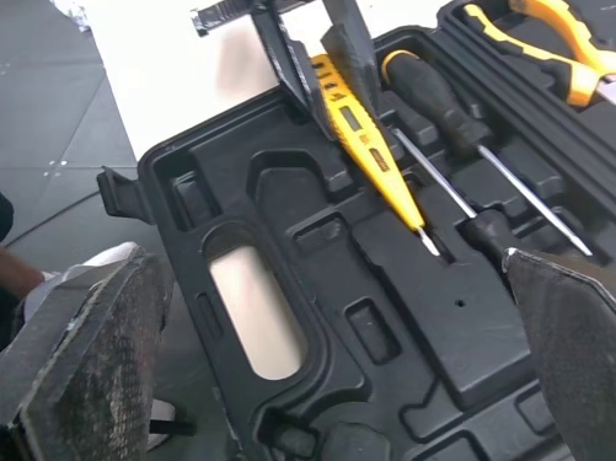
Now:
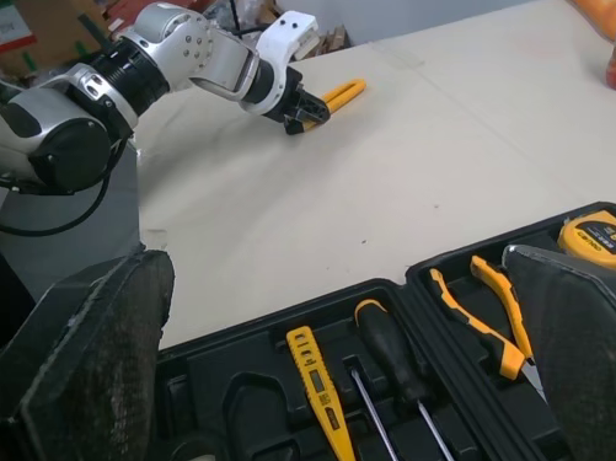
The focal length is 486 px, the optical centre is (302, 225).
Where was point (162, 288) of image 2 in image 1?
on the gripper
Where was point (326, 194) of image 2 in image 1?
out of view
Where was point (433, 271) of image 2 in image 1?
[469, 6]
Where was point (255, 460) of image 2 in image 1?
[297, 239]
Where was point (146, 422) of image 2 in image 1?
on the gripper
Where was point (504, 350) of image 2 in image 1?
[572, 74]
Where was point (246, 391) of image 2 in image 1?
[270, 173]
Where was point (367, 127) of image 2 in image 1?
out of view
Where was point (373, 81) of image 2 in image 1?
out of view
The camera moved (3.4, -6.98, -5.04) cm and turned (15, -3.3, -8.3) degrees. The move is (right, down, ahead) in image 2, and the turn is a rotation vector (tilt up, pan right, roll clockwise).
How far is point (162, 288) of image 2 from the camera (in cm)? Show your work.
In image 1: it moves with the camera, so can't triangulate
Depth ~ 9.8 cm
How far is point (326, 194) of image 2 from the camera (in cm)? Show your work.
In image 1: out of view, so can't triangulate
Depth ~ 49.1 cm
